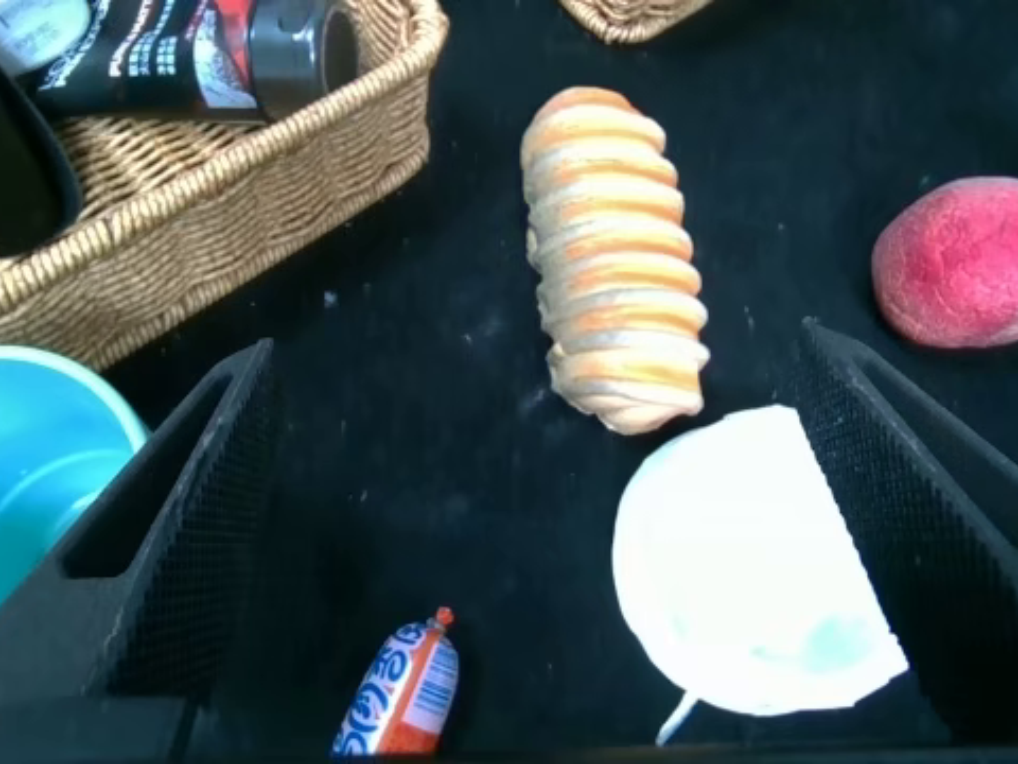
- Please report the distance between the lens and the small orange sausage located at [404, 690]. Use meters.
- I'd estimate 0.201m.
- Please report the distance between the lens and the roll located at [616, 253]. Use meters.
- I'd estimate 0.248m.
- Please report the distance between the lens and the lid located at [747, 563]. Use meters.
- I'd estimate 0.246m.
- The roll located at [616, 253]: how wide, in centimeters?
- Looks like 5.9cm.
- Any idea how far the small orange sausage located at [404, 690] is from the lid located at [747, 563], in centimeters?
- Around 12.9cm.
